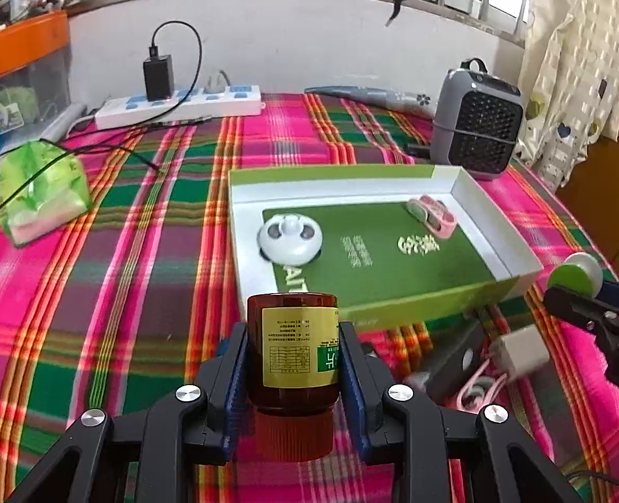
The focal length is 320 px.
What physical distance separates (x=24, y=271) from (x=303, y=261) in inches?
9.63

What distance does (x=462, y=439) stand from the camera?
6.4cm

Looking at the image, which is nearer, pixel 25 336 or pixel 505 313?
pixel 25 336

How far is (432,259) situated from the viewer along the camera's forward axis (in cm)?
25.6

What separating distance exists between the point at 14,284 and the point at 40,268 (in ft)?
0.10

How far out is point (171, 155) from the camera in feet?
1.10

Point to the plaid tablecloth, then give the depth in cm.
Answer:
[124,312], 19.1 cm

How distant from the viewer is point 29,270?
0.20 metres

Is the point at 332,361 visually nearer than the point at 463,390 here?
Yes

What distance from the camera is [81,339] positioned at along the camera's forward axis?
17.0cm

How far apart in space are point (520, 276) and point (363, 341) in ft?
0.43

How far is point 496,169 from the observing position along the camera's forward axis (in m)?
0.34

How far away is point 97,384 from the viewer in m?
0.15

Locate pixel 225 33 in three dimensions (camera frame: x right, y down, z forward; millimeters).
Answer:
(-158, -425, 506)

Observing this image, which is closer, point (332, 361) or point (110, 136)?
point (332, 361)

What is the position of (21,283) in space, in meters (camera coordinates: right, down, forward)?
(-0.241, 0.028, 0.188)

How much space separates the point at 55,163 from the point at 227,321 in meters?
0.24

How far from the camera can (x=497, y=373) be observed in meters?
0.17
